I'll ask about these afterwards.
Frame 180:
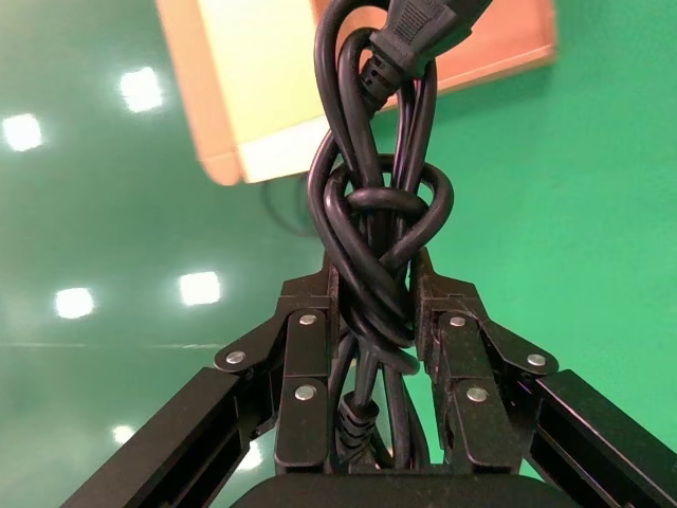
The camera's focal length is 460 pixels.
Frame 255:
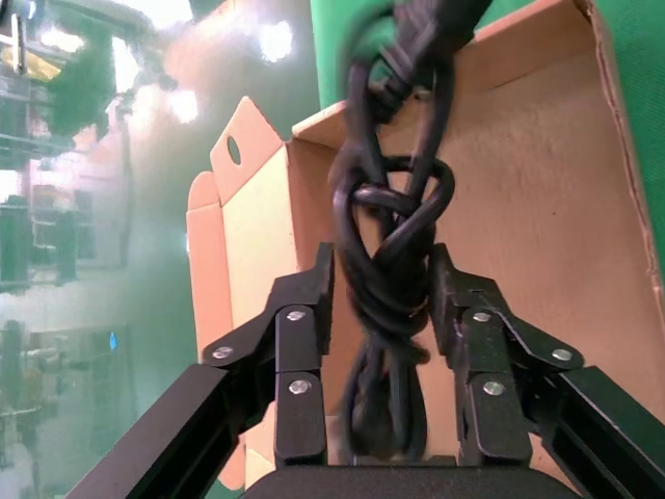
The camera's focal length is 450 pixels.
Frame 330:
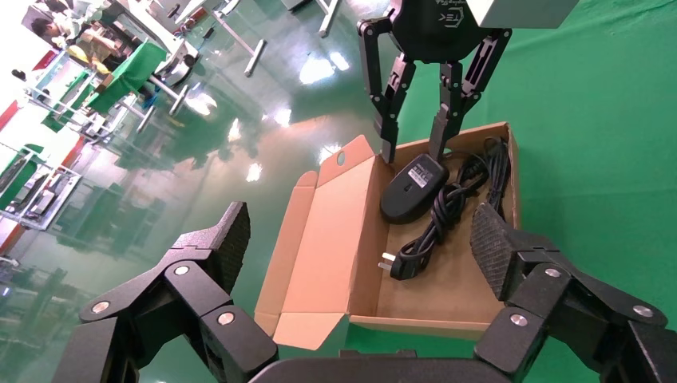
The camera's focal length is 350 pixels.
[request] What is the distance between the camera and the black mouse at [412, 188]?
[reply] From where the picture was taken, the black mouse at [412, 188] is about 464 millimetres away.
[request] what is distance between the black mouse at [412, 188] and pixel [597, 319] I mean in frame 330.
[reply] Taking depth into account, the black mouse at [412, 188] and pixel [597, 319] are 372 millimetres apart.
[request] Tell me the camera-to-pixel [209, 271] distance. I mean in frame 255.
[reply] Measured from the camera, pixel [209, 271] is 456 millimetres away.
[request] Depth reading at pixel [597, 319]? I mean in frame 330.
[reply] Seen from the camera, pixel [597, 319] lies at a depth of 96 millimetres.
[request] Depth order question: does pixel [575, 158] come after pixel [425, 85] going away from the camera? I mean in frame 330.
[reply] no
